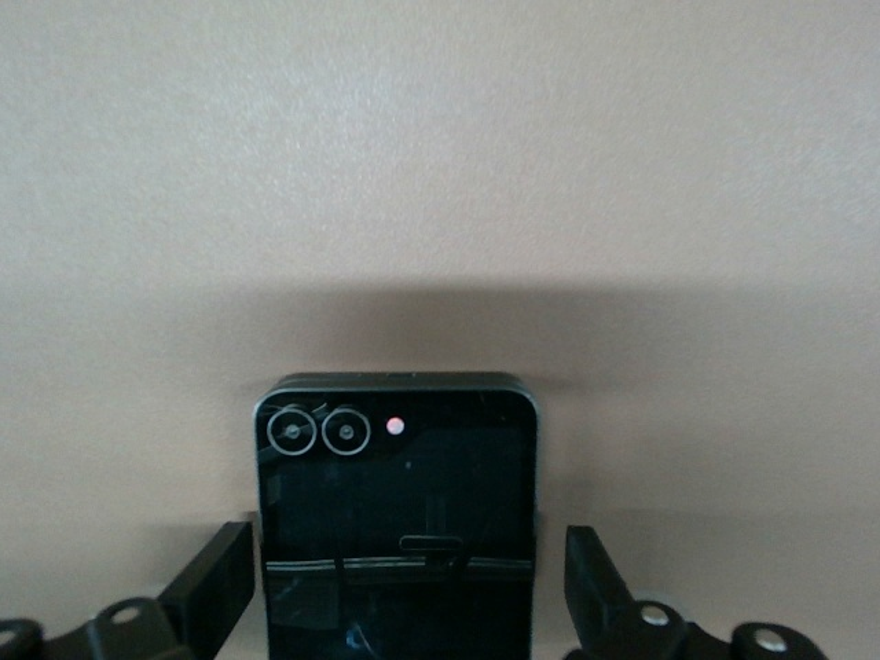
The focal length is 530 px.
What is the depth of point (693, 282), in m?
0.142
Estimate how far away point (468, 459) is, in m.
0.132
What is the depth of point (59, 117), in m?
0.129
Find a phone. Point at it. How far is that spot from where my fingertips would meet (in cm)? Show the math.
Where the fingertips would meet: pixel (410, 537), depth ≈ 16.4 cm
Phone: pixel (395, 480), depth ≈ 13.2 cm
Forward = object depth − fingertip depth = 13.2 − 16.4 = -3.2 cm
Right of the fingertips ≈ -0.2 cm
Down from the fingertips ≈ -2.6 cm
Total distance = √(forward² + right² + down²) = √((-3.2)² + (-0.2)² + (-2.6)²) = 4.1 cm
